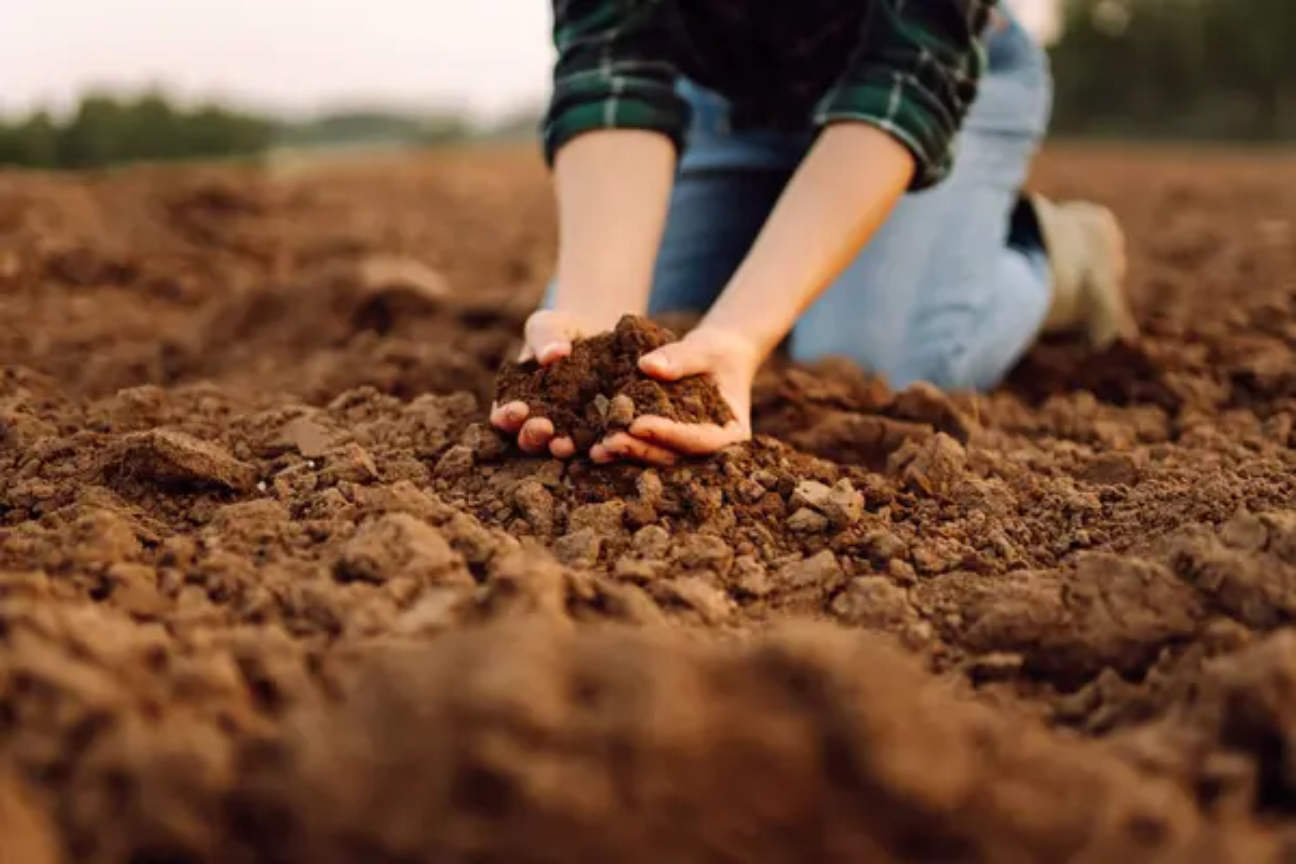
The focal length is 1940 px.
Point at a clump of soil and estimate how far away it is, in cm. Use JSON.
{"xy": [610, 385], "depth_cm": 137.4}
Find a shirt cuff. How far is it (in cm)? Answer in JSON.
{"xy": [614, 111], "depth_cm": 157.2}
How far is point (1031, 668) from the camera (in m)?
1.168
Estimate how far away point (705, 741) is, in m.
0.951
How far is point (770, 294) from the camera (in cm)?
146.1
